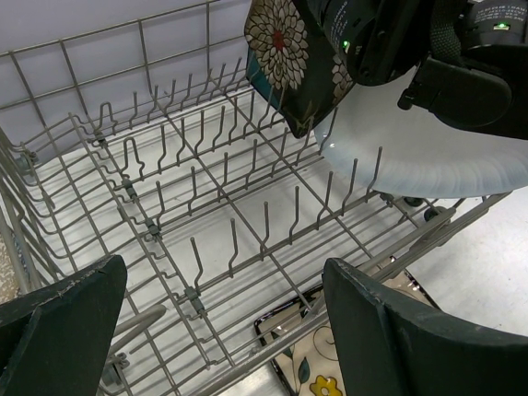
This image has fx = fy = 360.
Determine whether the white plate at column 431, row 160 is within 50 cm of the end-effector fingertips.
Yes.
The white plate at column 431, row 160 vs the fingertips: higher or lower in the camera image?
Higher.
